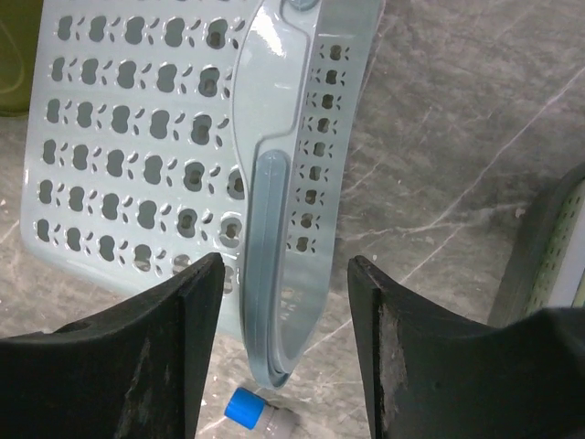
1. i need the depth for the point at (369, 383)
roughly 11.0 centimeters
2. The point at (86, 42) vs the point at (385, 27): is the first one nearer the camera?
yep
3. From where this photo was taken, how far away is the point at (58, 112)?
roughly 18.8 centimeters
